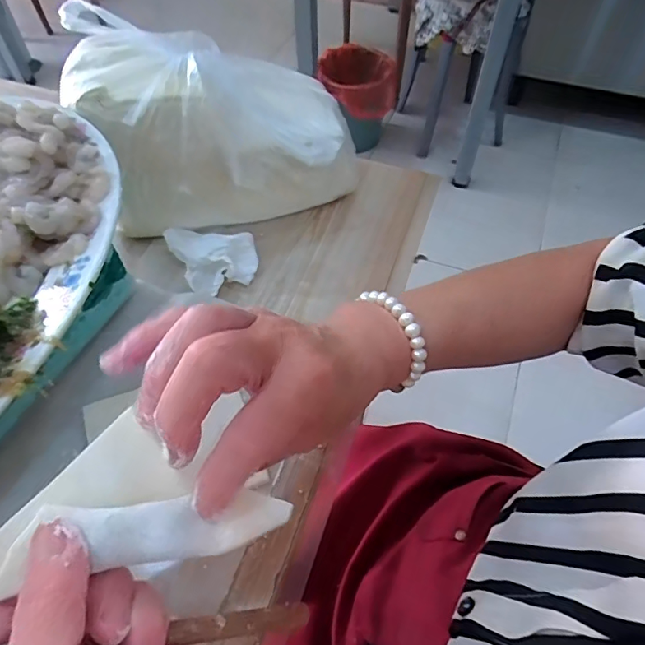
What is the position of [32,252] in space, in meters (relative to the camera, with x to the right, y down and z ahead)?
(-0.164, -0.039, 0.272)

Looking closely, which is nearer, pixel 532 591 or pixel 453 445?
pixel 532 591

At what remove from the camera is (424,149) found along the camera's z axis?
5.695 ft

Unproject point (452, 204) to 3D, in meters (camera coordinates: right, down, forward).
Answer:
(0.450, -0.410, 1.675)

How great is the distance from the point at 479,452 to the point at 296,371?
0.37 meters

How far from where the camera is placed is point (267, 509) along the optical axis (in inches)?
7.94

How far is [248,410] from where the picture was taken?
0.19 m

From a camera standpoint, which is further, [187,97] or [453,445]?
[453,445]

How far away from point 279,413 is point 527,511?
0.683 feet

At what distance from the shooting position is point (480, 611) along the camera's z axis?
0.28 m

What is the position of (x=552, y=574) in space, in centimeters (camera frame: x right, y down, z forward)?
(12.6, 13.9, 26.5)

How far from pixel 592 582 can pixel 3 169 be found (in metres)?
0.39

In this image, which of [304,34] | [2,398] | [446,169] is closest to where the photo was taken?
[2,398]

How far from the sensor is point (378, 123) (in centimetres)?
163.7

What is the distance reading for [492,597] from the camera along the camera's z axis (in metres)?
0.28

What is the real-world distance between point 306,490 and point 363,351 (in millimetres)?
105

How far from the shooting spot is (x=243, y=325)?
0.20 meters

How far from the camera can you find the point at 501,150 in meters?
1.76

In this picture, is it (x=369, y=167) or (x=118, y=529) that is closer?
(x=118, y=529)

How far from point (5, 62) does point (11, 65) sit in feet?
0.07

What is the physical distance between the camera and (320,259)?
1.323 feet

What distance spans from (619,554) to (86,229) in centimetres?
32.6

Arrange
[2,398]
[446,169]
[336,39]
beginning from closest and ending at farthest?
[2,398] → [446,169] → [336,39]
